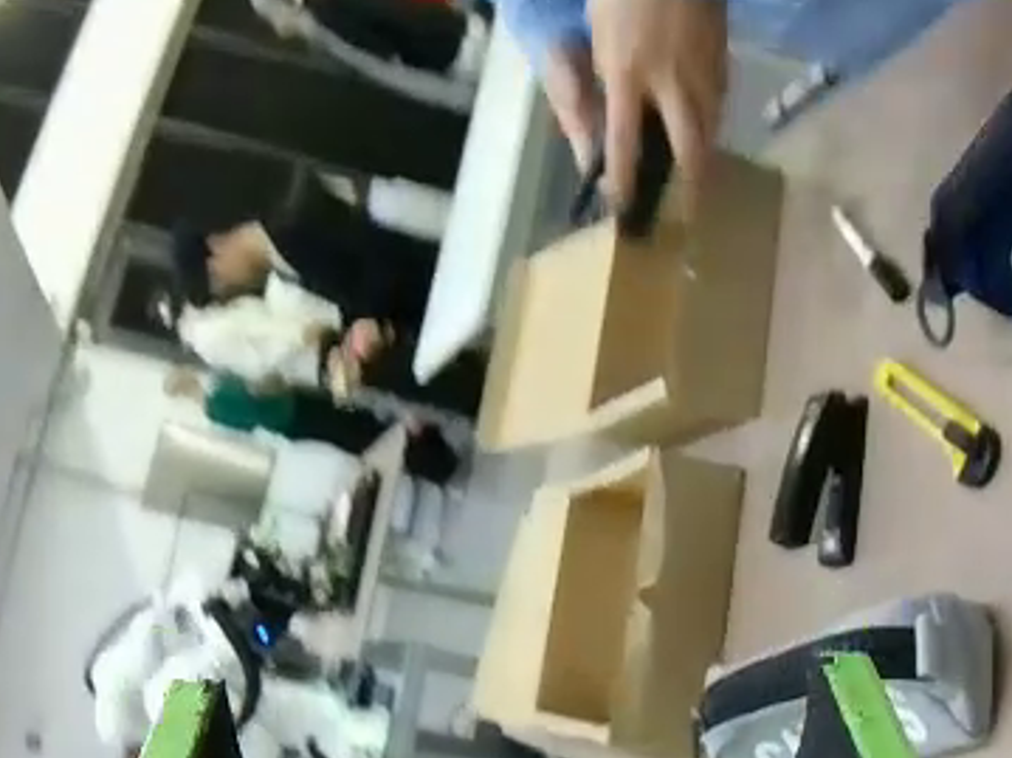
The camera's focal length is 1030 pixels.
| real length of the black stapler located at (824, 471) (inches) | 4.0 |
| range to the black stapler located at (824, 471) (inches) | 26.4 |
